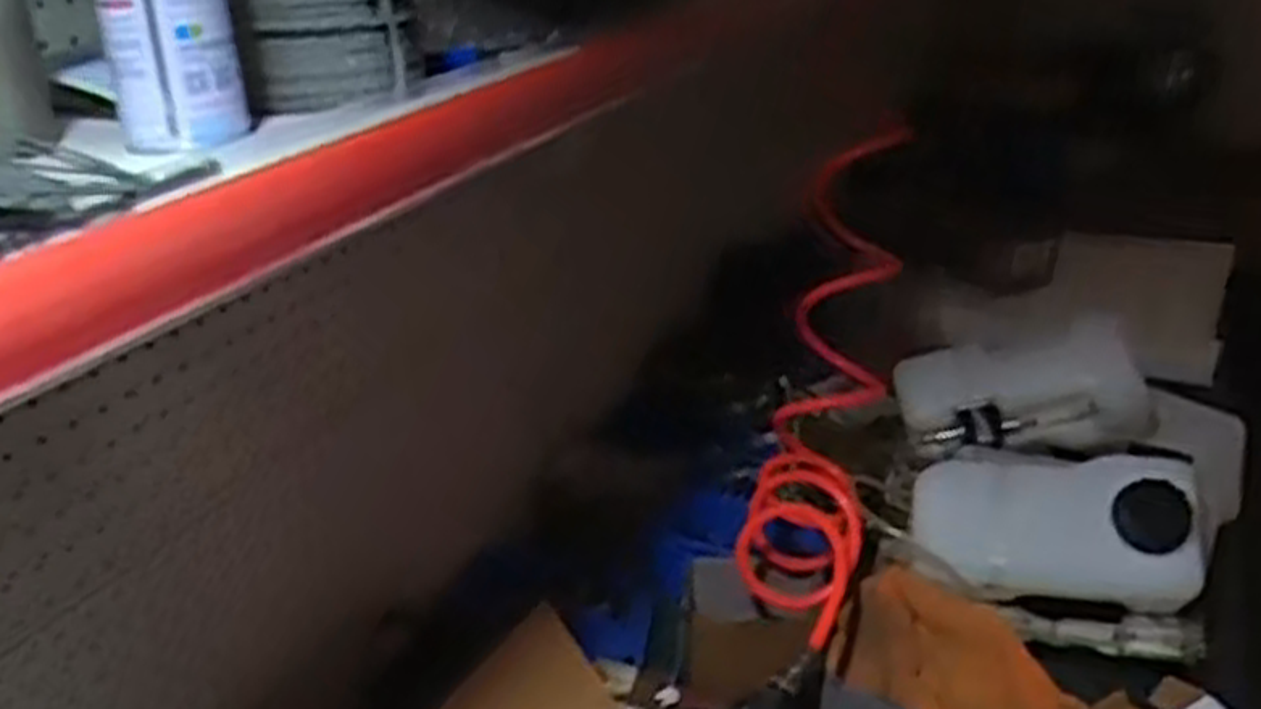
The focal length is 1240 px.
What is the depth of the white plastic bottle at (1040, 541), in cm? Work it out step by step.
Opposite edges: (909, 517), (1205, 545)
True span ≈ 28.1 cm
Apparent span = √((1205 − 909)² + (545 − 517)²) = 297 px
Depth = focal length × true span / apparent span = 1240 × 28.1 / 297 = 117.3 cm
